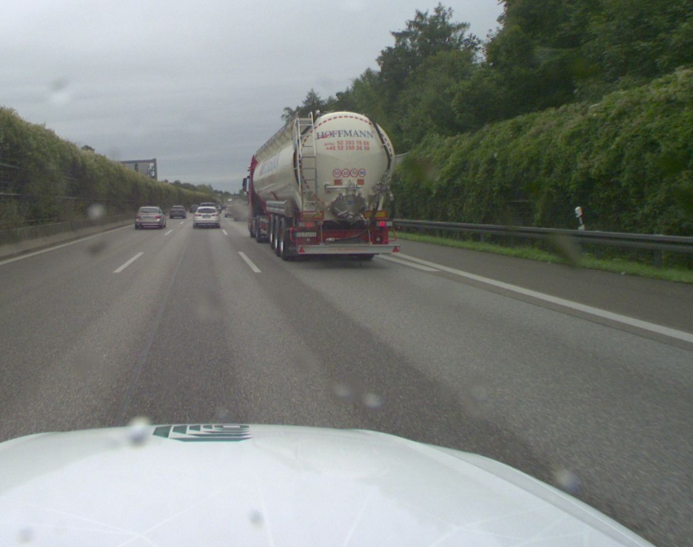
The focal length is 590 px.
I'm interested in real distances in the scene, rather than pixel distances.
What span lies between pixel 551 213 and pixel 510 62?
7.10 metres

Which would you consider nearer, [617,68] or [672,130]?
[672,130]

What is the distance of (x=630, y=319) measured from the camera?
875 centimetres

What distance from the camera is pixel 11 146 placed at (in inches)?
720

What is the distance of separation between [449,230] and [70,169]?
1807 centimetres

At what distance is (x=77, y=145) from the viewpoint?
2977 centimetres

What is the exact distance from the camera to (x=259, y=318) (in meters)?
7.86

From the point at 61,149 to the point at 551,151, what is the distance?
19649mm

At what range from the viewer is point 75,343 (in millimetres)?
6092

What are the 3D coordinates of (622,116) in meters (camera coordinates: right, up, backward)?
(6.86, 4.18, -17.41)

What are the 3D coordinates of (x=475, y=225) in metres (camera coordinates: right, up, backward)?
(4.12, 1.73, -22.14)

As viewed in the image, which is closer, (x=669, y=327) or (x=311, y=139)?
(x=669, y=327)

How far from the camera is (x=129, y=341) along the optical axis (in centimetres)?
625

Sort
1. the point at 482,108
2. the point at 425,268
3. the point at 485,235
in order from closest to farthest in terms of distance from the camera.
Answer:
the point at 425,268 → the point at 485,235 → the point at 482,108

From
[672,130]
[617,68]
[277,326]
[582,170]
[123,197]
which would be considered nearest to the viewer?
[277,326]

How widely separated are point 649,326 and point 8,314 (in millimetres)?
8142

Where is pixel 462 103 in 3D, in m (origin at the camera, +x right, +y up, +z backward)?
(4.42, 6.95, -25.46)

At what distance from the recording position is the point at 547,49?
2231 cm

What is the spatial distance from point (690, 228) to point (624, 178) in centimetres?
193

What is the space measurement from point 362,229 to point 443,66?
85.1 feet

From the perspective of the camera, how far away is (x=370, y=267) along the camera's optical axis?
1444cm

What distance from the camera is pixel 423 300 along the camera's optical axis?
9.71 metres

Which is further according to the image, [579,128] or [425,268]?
[579,128]
